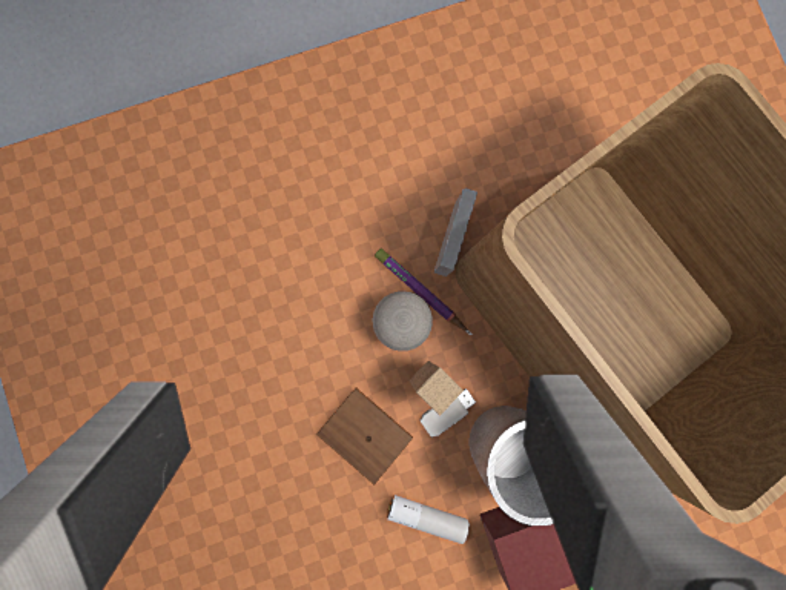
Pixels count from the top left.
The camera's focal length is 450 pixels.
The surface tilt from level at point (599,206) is 0 degrees.
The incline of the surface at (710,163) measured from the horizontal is 90 degrees.
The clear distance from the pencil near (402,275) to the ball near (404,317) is 1 centimetre.
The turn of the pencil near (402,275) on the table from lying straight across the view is 42 degrees.
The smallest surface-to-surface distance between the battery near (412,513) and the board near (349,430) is 2 centimetres.
